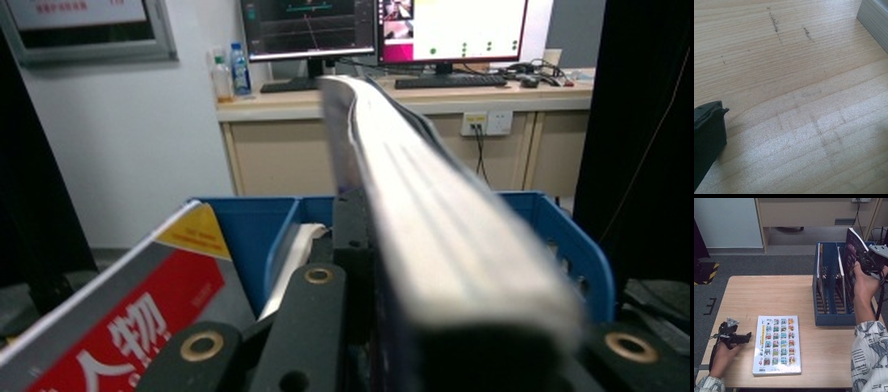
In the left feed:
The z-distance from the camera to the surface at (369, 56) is 1.67 m.
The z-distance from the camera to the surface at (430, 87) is 1.41 m.
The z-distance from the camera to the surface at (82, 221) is 1.62 m.
